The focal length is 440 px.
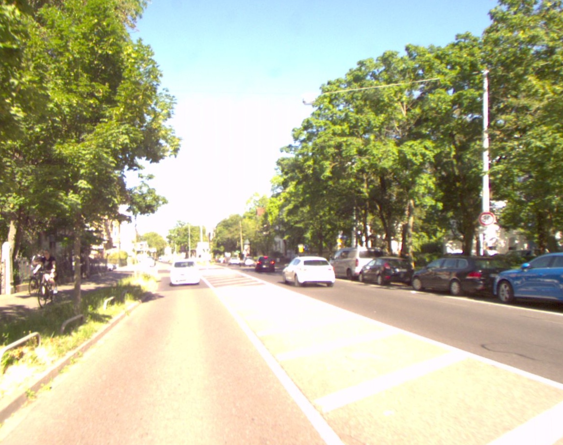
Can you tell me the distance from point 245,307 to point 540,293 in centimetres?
823

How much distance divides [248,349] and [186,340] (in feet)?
4.93

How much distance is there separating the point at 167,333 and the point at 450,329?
6.50 m

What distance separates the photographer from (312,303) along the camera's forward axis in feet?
52.6

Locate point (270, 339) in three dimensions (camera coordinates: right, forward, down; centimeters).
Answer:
(-32, 911, 242)

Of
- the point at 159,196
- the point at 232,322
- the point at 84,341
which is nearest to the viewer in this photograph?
the point at 84,341

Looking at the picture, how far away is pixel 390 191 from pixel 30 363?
36.7m

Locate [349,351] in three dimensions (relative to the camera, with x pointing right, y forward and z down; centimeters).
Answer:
(110, 810, 230)

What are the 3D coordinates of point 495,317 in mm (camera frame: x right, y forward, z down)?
(5611, 13437, 2653)

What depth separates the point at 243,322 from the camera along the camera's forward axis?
37.8 feet

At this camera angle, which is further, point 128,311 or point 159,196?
point 159,196

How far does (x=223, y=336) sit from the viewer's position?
952 cm

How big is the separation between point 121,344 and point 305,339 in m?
3.79

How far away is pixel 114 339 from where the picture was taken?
28.5 feet

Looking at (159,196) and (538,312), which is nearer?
(538,312)

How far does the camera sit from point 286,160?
3516cm

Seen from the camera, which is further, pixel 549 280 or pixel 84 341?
pixel 549 280

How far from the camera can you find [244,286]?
24.5m

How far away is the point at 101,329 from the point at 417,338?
6.70 metres

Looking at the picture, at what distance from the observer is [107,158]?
29.1 feet

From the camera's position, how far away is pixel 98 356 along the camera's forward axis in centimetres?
720

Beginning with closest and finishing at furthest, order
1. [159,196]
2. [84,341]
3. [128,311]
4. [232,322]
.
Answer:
[84,341]
[232,322]
[128,311]
[159,196]

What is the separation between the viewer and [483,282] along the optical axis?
16621mm
